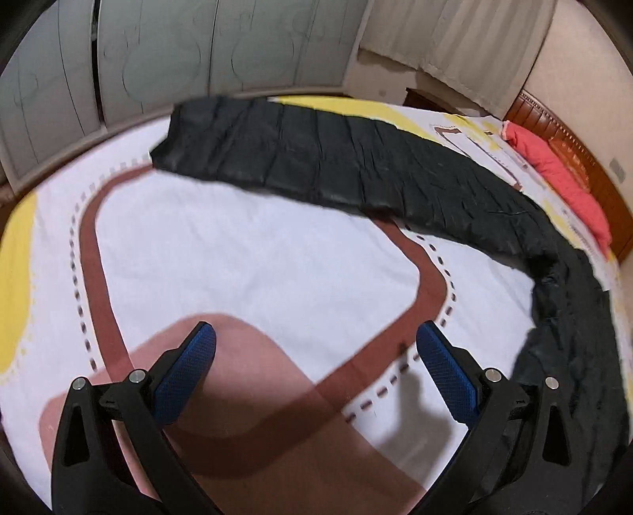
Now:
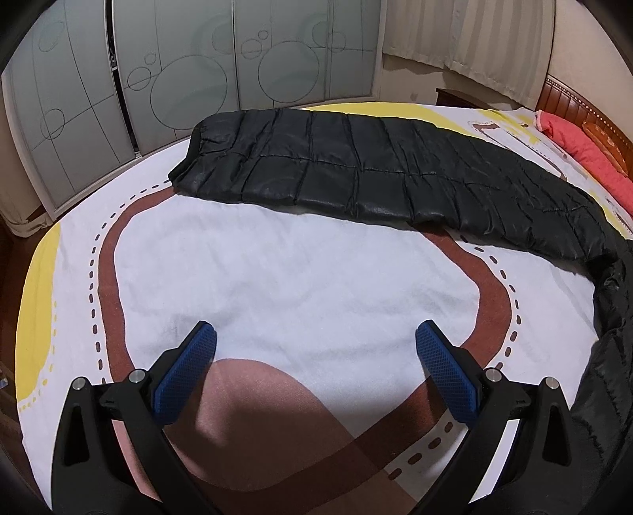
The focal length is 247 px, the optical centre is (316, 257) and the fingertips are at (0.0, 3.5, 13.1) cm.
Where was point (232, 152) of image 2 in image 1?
[210, 135]
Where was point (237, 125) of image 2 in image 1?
[214, 111]
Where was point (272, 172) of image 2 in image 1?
[245, 157]
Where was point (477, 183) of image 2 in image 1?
[426, 181]
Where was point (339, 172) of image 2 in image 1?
[304, 161]
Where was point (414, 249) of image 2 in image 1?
[364, 232]
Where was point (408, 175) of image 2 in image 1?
[364, 168]
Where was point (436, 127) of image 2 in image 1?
[396, 128]
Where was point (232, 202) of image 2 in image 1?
[207, 181]
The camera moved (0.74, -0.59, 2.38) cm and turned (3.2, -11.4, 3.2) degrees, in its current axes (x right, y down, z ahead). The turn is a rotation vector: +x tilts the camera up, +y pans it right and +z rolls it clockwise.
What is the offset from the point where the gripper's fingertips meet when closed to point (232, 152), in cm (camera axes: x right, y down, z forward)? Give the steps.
In image 1: (210, 135)
Lens distortion: too large to triangulate
Depth ≈ 17.1 cm
Right of the camera ≈ -6.5 cm
Down from the camera ≈ -8.1 cm
Offset = (right, down, depth) − fingertips = (-6.5, -8.1, 17.1) − (0.0, 3.5, 13.1) = (-6.5, -11.6, 4.0) cm
Is that point where the fingertips would close? no
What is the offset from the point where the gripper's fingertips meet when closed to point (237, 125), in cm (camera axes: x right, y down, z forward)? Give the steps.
In image 1: (214, 111)
Lens distortion: too large to triangulate
Depth ≈ 19.5 cm
Right of the camera ≈ -7.3 cm
Down from the camera ≈ -12.1 cm
Offset = (right, down, depth) − fingertips = (-7.3, -12.1, 19.5) − (0.0, 3.5, 13.1) = (-7.3, -15.6, 6.4) cm
Is that point where the fingertips would close? no
